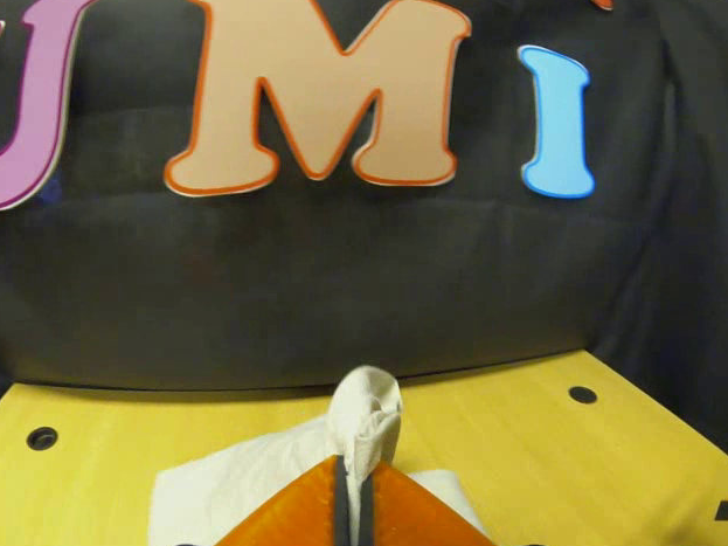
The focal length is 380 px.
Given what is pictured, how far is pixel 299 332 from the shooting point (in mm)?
451

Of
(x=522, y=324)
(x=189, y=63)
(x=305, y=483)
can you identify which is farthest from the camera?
(x=522, y=324)

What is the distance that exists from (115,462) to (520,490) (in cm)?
48.3

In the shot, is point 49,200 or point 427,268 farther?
point 427,268

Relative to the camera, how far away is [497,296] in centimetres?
49.3

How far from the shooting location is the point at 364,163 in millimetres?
381

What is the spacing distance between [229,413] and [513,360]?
46.4 cm

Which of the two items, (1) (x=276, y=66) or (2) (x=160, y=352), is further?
(2) (x=160, y=352)

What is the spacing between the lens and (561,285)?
0.519m

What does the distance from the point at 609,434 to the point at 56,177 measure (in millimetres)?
780

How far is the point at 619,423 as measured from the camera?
418 millimetres

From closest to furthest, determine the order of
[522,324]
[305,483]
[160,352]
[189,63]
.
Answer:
1. [305,483]
2. [189,63]
3. [160,352]
4. [522,324]

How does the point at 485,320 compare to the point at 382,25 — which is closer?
the point at 382,25

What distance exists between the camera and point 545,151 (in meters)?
0.426

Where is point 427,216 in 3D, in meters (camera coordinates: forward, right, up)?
(0.432, 0.074, 0.076)

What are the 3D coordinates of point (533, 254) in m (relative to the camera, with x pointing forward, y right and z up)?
(0.481, 0.234, 0.032)

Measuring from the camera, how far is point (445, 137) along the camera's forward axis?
1.292 ft

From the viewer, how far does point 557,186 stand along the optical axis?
17.53 inches

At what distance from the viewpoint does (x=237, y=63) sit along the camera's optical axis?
11.78 inches

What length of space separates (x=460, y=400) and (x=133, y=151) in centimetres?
54.5

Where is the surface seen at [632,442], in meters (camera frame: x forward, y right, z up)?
(0.371, 0.379, -0.259)

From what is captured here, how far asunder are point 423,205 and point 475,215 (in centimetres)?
7.3

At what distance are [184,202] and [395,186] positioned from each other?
22.7 centimetres
